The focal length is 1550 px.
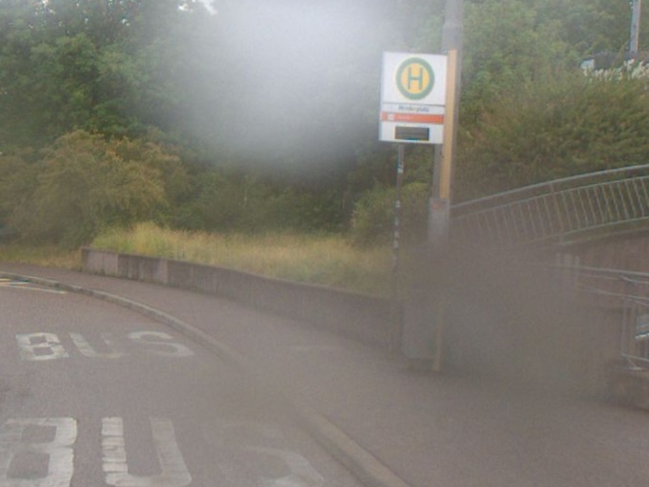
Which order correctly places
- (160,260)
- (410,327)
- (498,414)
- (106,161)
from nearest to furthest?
(498,414)
(410,327)
(160,260)
(106,161)

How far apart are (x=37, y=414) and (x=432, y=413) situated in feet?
11.5

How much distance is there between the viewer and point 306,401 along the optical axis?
46.1ft

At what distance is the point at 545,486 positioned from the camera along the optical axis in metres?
9.33

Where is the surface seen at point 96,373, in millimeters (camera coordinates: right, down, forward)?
(-2593, 1409, 17482)

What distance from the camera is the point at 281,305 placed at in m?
25.5

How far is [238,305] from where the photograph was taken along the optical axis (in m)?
27.0

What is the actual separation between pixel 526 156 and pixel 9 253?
24676mm

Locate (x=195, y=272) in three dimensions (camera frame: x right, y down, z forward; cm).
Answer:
(-263, 58, 3140)

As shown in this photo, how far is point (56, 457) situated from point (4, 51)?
3693cm

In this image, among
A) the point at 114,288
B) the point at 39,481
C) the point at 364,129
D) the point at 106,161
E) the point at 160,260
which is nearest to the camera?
the point at 39,481

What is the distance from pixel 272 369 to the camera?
16821mm

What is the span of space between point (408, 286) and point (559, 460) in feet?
33.2

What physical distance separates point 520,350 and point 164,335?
735cm

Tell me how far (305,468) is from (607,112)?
37.7 ft

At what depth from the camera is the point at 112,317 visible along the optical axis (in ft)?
84.9

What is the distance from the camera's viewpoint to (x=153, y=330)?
2331 centimetres

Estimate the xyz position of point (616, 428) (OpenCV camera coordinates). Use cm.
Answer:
(225, 137, 1240)

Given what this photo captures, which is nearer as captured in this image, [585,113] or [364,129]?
[585,113]

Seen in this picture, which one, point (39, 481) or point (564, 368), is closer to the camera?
point (39, 481)

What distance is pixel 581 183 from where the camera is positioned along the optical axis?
819 inches

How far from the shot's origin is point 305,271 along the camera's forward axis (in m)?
25.0

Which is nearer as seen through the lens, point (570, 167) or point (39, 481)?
point (39, 481)
